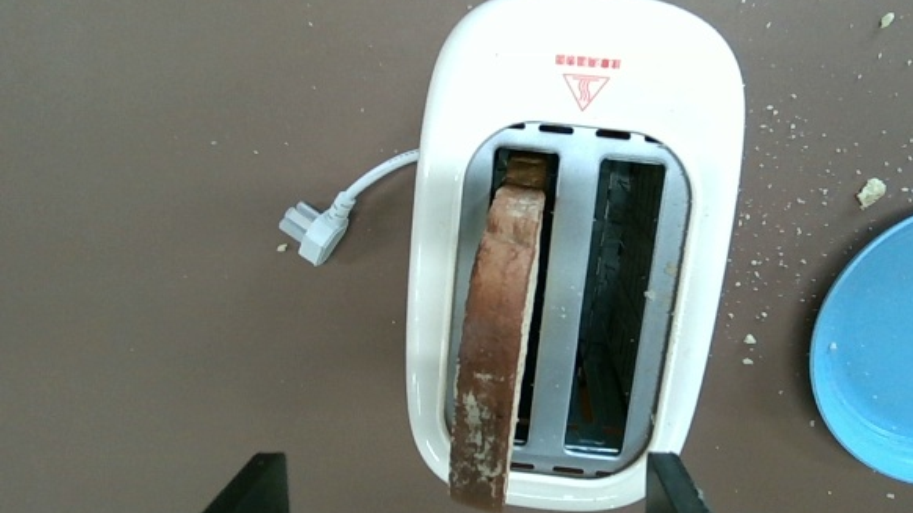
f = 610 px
Query: Would the hand remain short of the blue plate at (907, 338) following a 50 centimetres forward move along its axis?
A. No
B. Yes
Result: A
Query: In the left-right direction, how far is the blue plate from the fingers?
A. left 28 centimetres
B. right 28 centimetres
Result: B
